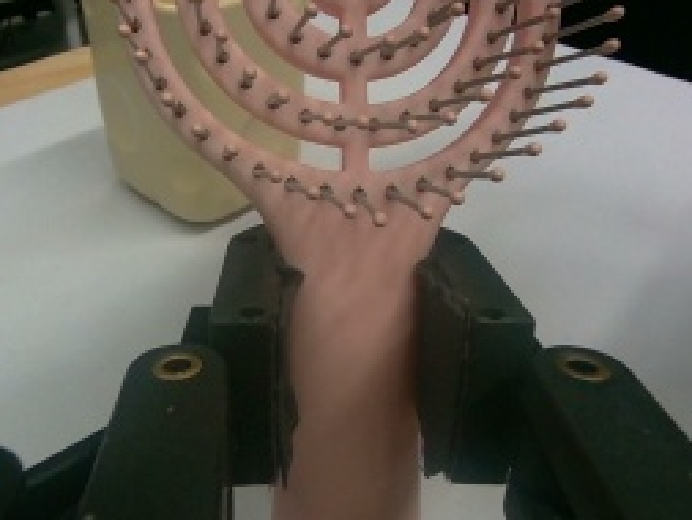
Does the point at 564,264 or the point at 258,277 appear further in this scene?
the point at 564,264

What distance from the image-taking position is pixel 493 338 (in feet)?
0.24

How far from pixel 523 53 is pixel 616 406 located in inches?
1.85

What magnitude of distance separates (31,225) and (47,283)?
0.152 feet

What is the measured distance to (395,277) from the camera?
0.307 feet

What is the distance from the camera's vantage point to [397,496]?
9.3cm

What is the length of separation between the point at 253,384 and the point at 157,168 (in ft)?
0.74

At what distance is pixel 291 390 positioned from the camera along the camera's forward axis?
94 millimetres

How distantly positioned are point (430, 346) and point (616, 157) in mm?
346

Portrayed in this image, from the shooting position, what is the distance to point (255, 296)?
0.08m

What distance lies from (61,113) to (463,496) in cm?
33.0

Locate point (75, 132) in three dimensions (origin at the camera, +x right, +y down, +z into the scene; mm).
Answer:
(-168, -79, 353)

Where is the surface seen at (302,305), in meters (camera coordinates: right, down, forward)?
(-0.007, 0.007, 0.093)

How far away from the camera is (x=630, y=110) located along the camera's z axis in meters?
0.44

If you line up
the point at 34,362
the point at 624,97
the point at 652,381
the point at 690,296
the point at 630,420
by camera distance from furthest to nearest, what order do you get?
the point at 624,97
the point at 690,296
the point at 652,381
the point at 34,362
the point at 630,420

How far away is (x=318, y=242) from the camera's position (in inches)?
3.60

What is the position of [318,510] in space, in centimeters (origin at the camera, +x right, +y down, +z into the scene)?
(-0.4, 3.9, 9.3)

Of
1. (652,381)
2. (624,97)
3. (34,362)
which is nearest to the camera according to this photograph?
(34,362)

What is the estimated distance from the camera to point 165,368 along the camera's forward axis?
0.07 m

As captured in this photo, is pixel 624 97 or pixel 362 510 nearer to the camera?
pixel 362 510

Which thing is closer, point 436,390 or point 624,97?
point 436,390

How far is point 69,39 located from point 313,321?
191.7cm

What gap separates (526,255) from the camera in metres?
0.30
